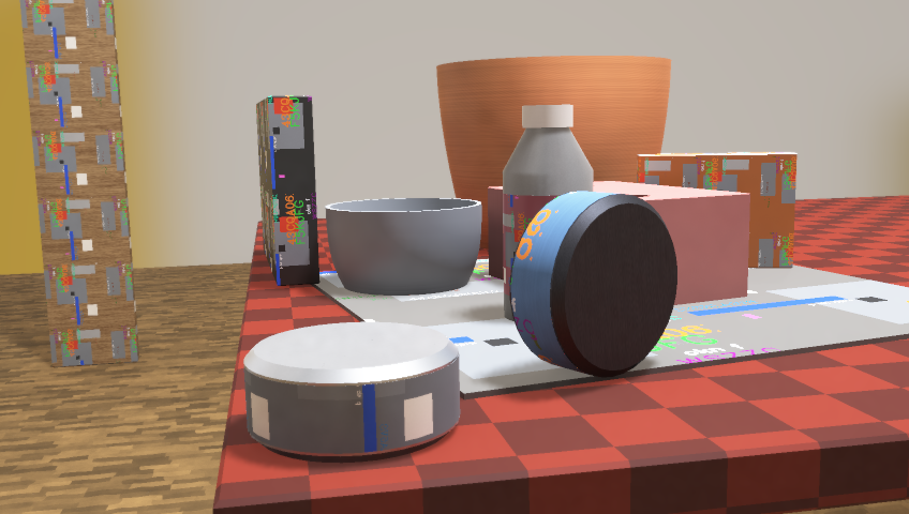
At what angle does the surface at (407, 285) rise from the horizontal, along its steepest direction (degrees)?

67

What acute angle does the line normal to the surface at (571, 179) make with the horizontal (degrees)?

0

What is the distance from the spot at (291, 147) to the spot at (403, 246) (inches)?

4.9

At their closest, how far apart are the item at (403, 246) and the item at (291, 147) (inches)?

0.3

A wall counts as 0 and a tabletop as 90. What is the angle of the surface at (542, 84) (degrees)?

3

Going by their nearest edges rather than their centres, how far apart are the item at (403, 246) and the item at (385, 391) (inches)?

8.4

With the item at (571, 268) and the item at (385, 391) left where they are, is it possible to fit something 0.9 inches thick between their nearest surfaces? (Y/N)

Y

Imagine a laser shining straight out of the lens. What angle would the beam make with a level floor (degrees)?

8

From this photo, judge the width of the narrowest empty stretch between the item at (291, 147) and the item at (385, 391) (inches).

11.1

